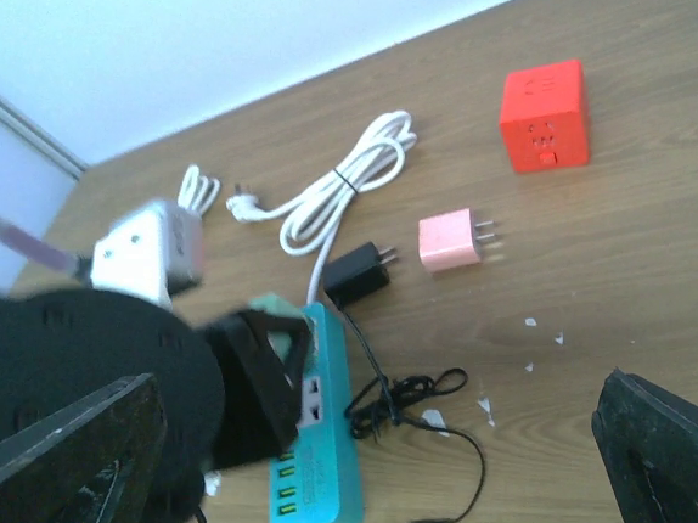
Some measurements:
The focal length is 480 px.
<question>To make space for a caption beside the red cube @ (542,123), away from the teal power strip @ (316,489), should the image be padded on the right or left edge?
1. left 2. right</question>
<answer>2. right</answer>
<question>In a frame centered on the teal power strip @ (316,489) with image x pointing right, is the x coordinate of the red cube @ (542,123) positive or negative?
1. positive 2. negative</question>
<answer>1. positive</answer>
